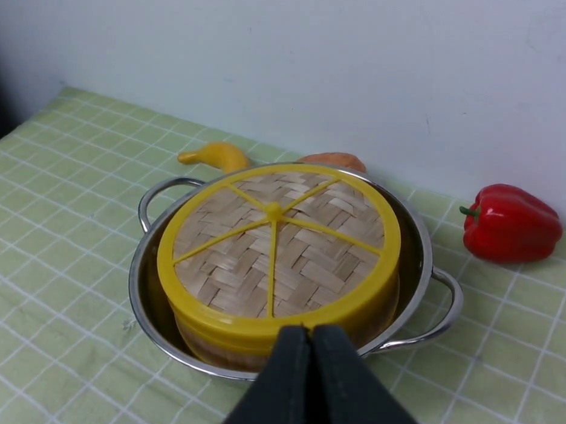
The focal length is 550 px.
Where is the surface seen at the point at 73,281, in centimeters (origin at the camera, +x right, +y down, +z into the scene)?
(-23.5, 7.8, 62.1)

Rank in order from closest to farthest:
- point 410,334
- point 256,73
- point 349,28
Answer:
1. point 410,334
2. point 349,28
3. point 256,73

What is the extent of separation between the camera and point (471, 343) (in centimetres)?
49.9

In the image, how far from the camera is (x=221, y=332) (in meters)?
0.431

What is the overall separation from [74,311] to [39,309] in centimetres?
4.1

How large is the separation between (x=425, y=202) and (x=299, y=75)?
0.704 feet

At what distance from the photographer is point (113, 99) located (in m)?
0.945

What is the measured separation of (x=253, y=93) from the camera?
725 mm

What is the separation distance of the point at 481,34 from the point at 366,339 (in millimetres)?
303

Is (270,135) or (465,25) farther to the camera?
(270,135)

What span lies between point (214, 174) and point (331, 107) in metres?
0.189

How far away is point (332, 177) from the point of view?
55.8 centimetres

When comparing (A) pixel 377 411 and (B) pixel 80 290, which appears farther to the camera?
(B) pixel 80 290

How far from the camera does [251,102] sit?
2.422ft

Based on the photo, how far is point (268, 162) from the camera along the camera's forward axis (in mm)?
753

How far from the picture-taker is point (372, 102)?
0.629 meters

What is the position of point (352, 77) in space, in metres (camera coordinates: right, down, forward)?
(0.078, -0.153, 0.623)

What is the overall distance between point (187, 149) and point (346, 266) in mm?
426

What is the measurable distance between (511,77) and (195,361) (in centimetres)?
38.9

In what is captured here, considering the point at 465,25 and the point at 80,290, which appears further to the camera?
the point at 80,290

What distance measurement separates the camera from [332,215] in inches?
19.88

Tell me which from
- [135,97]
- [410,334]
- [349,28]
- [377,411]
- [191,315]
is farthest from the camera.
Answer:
[135,97]

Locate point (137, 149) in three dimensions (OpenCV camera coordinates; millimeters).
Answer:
(-218, -94, 831)
